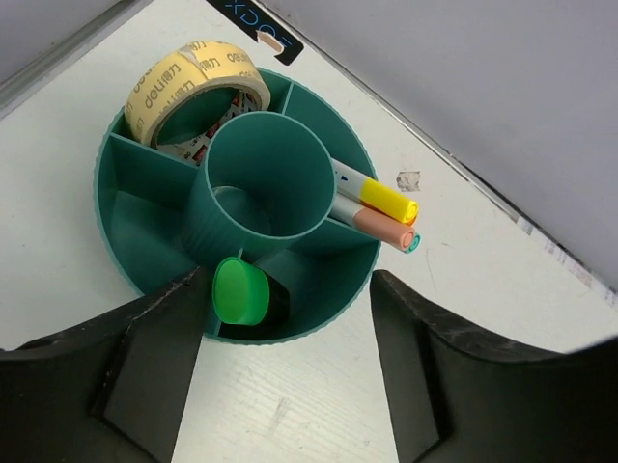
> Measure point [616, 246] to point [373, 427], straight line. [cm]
approx. 35.6 cm
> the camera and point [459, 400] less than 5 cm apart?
no
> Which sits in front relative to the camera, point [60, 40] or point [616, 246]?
point [60, 40]
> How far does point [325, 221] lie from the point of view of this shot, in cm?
approx. 19.7 cm
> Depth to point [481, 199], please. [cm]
approx. 39.5 cm
